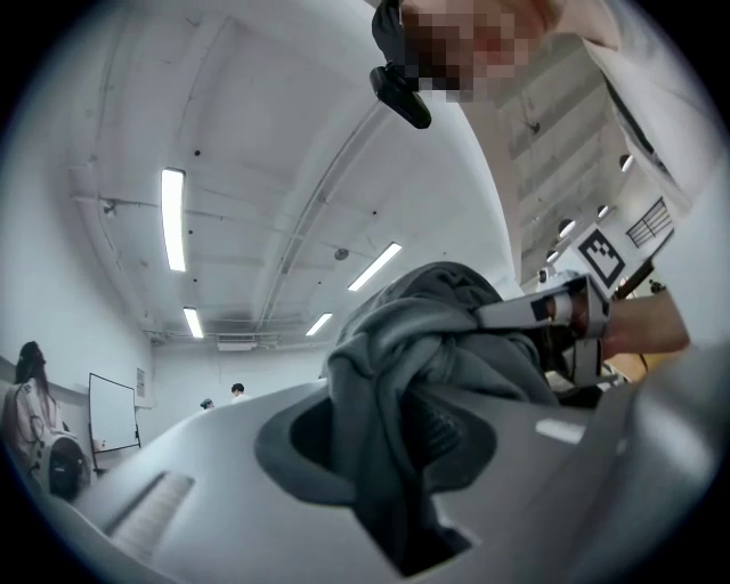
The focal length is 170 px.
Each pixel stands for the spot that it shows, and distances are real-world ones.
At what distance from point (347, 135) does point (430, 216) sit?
7.607 feet

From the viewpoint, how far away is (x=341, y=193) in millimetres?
2260

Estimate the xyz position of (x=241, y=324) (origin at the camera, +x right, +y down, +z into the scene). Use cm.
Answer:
(-319.3, 81.8, 365.0)

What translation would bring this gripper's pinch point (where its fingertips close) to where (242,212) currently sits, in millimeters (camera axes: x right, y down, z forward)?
(-1648, -1068, 1690)

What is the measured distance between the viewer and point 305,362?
15.534 ft

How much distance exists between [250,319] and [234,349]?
0.89 m

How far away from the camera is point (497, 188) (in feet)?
3.59

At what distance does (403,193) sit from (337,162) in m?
1.32

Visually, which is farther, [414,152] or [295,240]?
[295,240]

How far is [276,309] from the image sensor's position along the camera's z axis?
4.22 m

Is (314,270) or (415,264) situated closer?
(314,270)

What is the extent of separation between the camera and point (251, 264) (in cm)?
255.0

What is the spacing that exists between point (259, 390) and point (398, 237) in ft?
16.55

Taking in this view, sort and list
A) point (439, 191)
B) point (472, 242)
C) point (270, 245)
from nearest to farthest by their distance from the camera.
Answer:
point (270, 245), point (439, 191), point (472, 242)

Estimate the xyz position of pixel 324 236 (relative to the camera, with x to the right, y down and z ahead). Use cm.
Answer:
(-78.9, -95.1, 284.6)

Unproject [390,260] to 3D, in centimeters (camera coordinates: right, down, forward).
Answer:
(50.8, -77.2, 422.0)

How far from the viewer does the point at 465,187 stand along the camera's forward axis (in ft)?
9.23

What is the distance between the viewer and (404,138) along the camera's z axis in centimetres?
178.9

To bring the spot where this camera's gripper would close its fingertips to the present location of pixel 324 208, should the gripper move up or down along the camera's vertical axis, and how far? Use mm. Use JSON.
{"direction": "up", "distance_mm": 1186}

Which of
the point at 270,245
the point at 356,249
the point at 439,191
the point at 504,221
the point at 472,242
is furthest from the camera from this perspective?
the point at 472,242

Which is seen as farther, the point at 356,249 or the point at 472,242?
the point at 472,242

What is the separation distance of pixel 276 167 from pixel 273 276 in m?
1.98

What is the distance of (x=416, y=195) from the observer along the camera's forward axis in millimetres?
2720

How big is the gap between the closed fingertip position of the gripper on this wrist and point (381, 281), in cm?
482.0

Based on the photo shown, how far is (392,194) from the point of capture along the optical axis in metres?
2.56

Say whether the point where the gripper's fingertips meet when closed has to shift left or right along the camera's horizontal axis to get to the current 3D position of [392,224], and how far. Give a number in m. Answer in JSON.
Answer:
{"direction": "right", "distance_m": 0.426}

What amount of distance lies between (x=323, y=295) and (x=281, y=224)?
252.0cm
